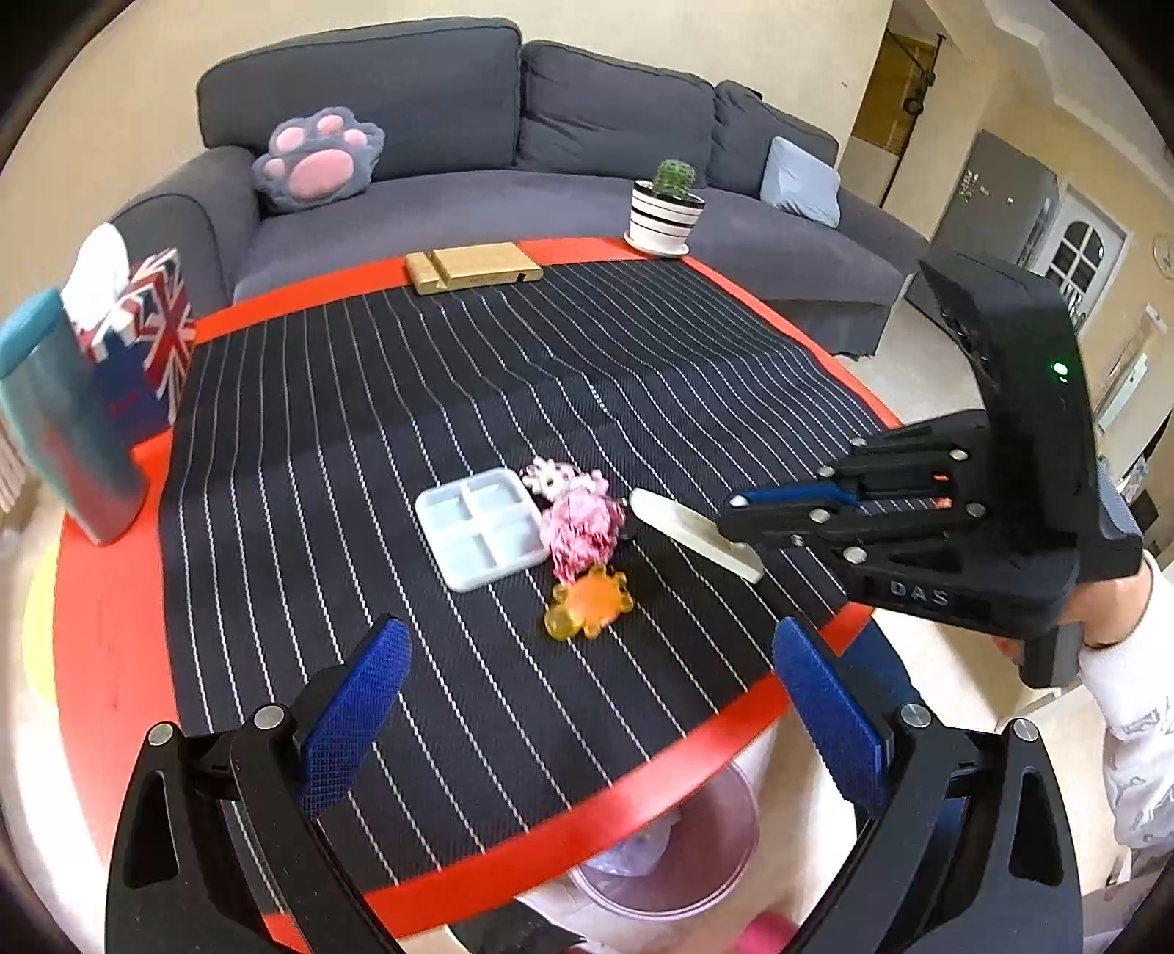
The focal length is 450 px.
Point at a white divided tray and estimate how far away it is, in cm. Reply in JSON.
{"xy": [478, 521], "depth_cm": 22.0}
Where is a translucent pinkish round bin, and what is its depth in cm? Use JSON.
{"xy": [715, 836], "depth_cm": 41.2}
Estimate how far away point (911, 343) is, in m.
1.970
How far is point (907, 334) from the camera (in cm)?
204.9
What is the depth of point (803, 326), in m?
1.217
